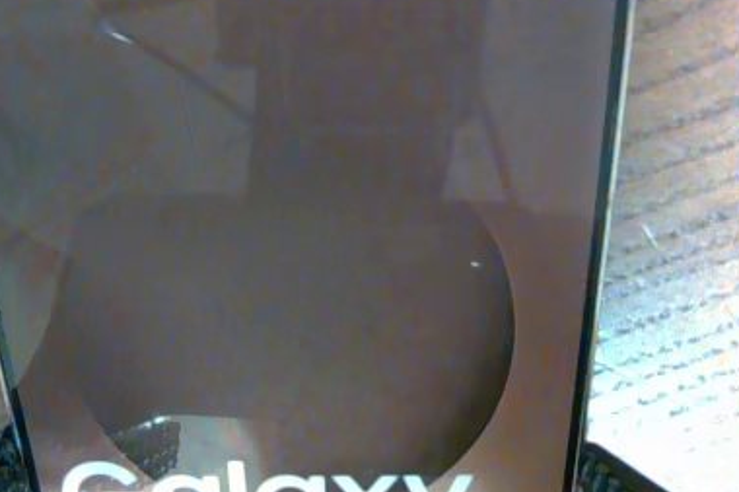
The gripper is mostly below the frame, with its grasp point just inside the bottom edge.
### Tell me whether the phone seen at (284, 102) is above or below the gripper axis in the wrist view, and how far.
up 56 mm

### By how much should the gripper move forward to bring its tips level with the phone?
5 mm

